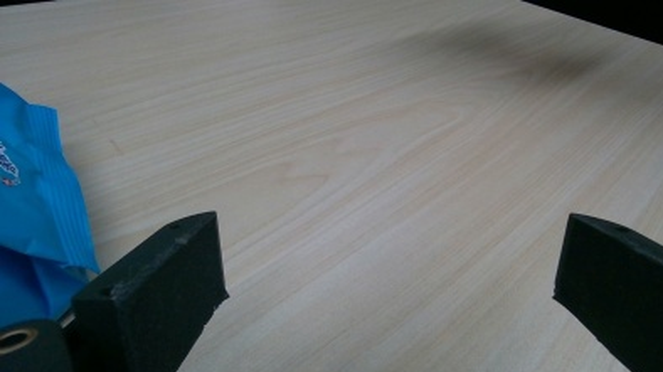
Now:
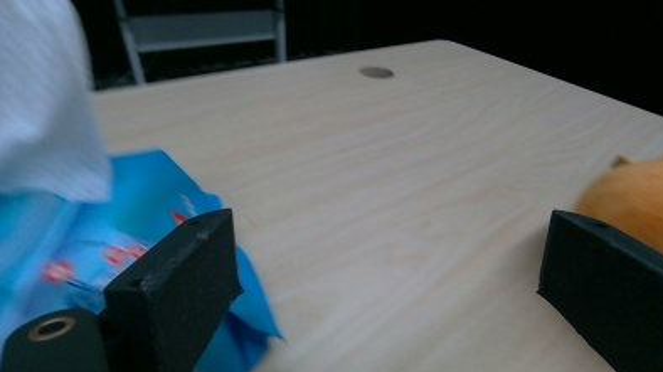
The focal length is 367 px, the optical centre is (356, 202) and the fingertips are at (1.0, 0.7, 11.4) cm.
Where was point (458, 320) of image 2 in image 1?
[357, 242]
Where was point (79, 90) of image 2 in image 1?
out of view
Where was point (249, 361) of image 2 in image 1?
[47, 298]
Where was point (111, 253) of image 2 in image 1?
out of view
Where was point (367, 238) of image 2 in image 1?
[261, 158]
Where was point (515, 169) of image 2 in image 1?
[453, 83]
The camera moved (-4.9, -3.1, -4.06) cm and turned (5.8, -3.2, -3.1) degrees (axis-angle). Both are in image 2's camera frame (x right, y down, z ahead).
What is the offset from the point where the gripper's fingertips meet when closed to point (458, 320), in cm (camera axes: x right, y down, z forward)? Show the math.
Same point in image 1: (357, 242)
Lens distortion: small
With the camera's turn undone = (357, 242) rotated by (-5.8, 3.2, 3.1) degrees = (374, 281)
Parallax in x = 374 - 458 = -84 px
Pixels from centre = 374 - 356 = 18 px
Depth = (focal length × move right - pixels from centre × move ahead) / parallax = (367 × (-4.9) - 18 × (-4.06)) / (-84) = (-1798.3 - (-73.08)) / (-84) = -1725.22 / (-84) = 20.5 cm
Right of the camera = (x - centre x) × depth / focal length = (458 - 356) × 20.5 / 367 = 5.7 cm
Down from the camera = (y - centre y) × depth / focal length = (320 - 202) × 20.5 / 367 = 6.6 cm
From the fingertips = (right, down, depth) - fingertips = (5.7, 6.6, 20.5) - (1.0, 0.7, 11.4) = (4.7, 5.9, 9.1) cm
Between the fingers? no
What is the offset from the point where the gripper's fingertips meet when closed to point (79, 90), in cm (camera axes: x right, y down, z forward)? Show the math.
Same point in image 1: out of view, so can't triangulate
Depth by eye ≈ 12.6 cm
Right of the camera = (x - centre x) × depth / focal length = (79 - 356) × 12.6 / 367 = -9.5 cm
Down from the camera = (y - centre y) × depth / focal length = (90 - 202) × 12.6 / 367 = -3.8 cm
From the fingertips = (right, down, depth) - fingertips = (-9.5, -3.8, 12.6) - (1.0, 0.7, 11.4) = (-10.5, -4.5, 1.2) cm
Between the fingers? no
